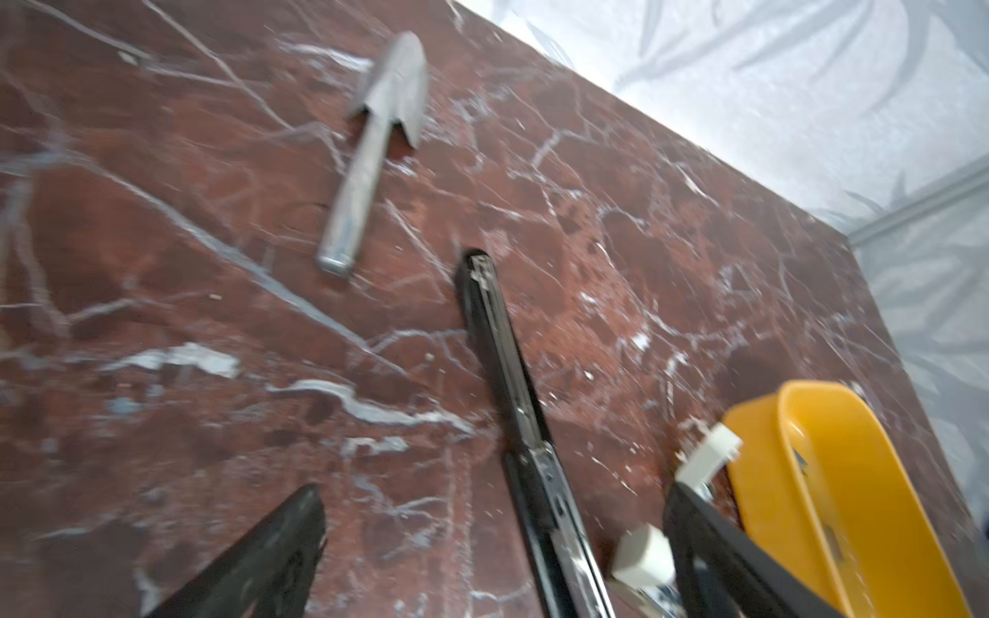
Find how much the grey metal trowel seen at (389, 95) is above or below the end effector axis, per the wrist camera.
a: up: 4.2in
b: down: 4.2in

a

In image terms, is the grey metal trowel seen at (389, 95) left of the end effector?
a: Yes
b: No

a

Quick check: fingertips to the grey metal trowel seen at (389, 95), along the approach axis, how far?
a: 48.4in
b: 102.3in
c: 10.8in
d: 22.9in

c

